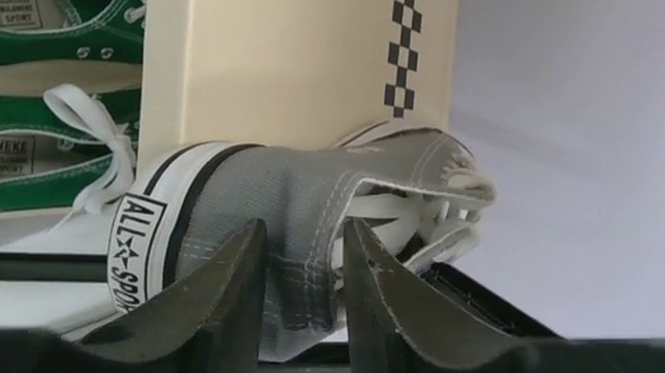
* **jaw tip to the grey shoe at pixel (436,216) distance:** 75 millimeters
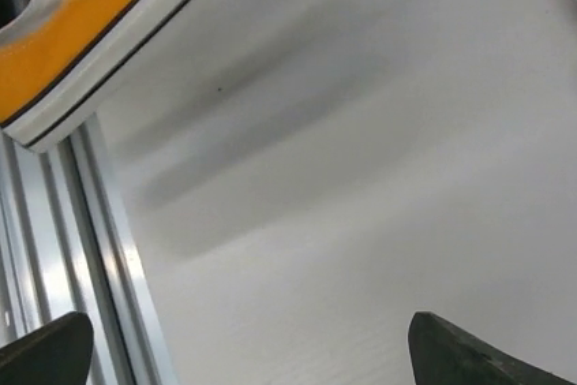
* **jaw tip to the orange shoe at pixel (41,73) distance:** 236 millimeters
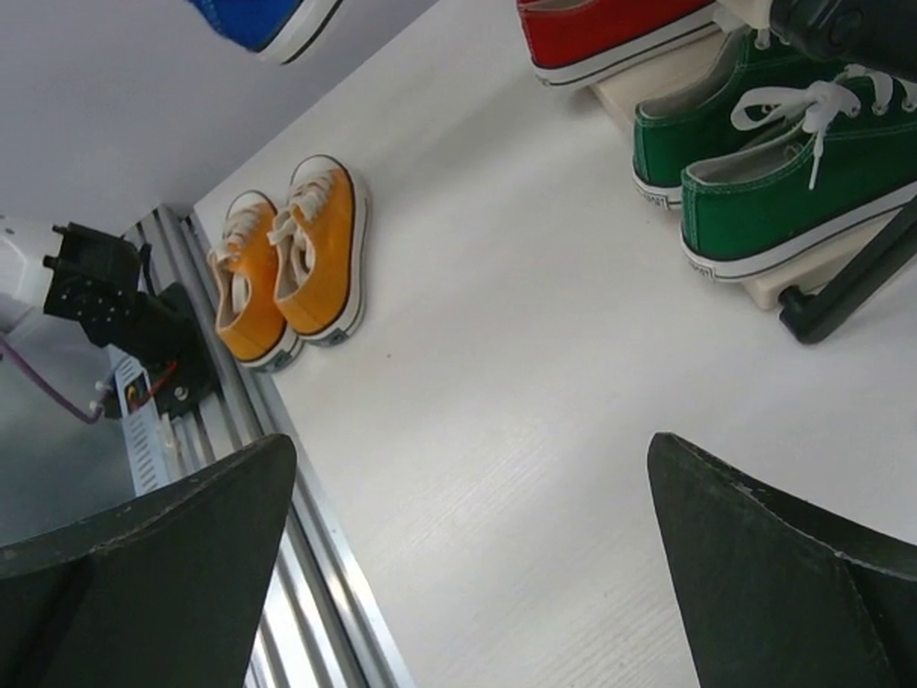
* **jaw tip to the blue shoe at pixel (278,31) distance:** 326 millimeters
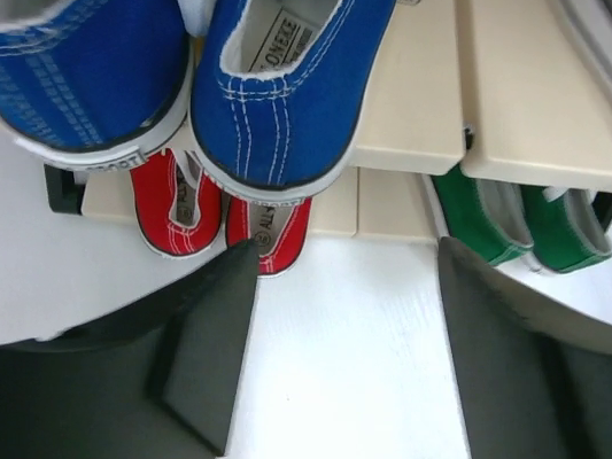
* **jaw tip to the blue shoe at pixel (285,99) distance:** 54 millimeters
